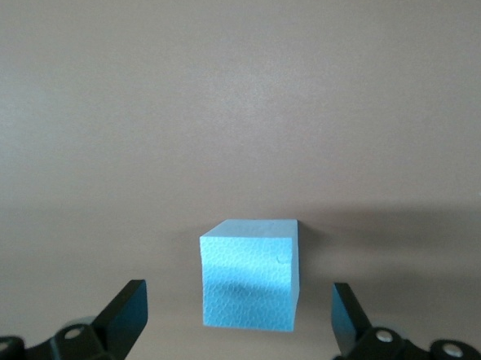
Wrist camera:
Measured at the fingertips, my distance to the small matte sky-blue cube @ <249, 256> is 2 cm.
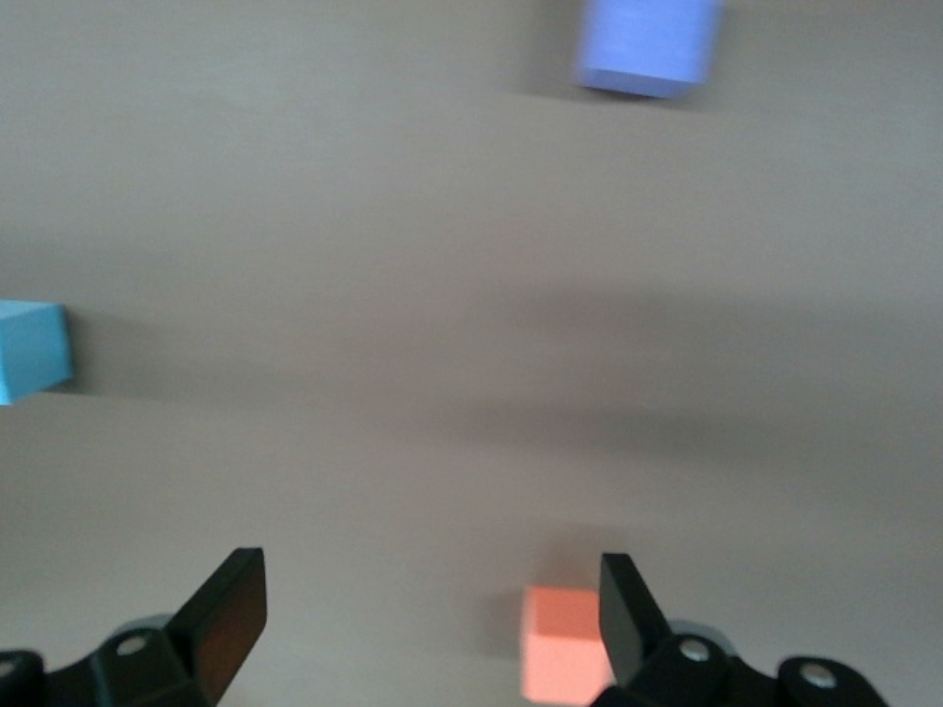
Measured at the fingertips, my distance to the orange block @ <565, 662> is 34 cm.
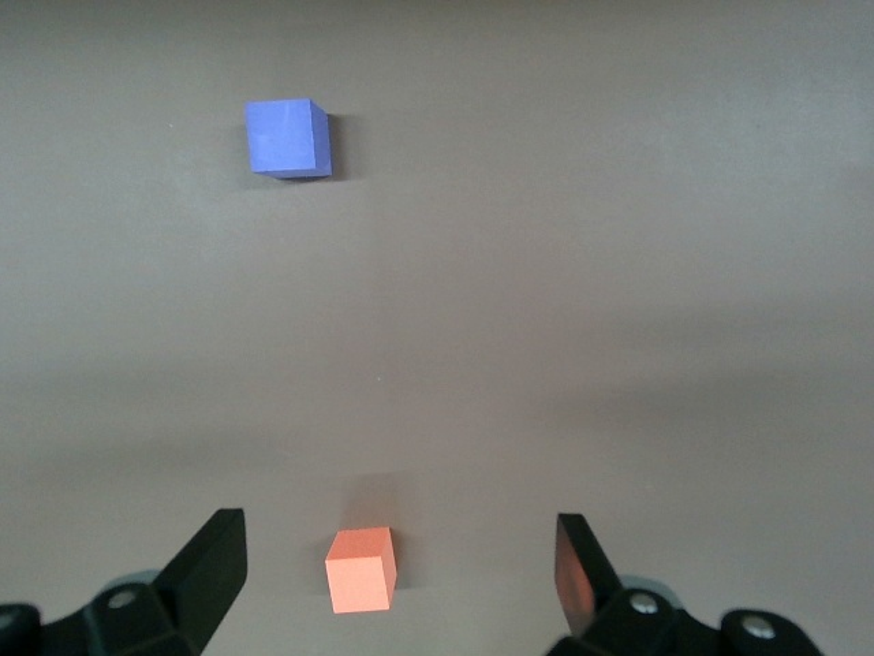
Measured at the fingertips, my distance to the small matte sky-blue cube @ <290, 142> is 40 cm.
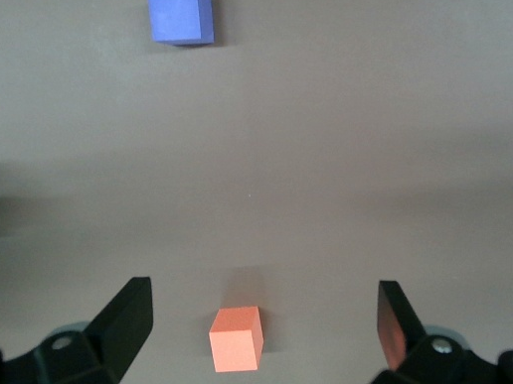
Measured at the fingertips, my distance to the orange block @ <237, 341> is 43 cm.
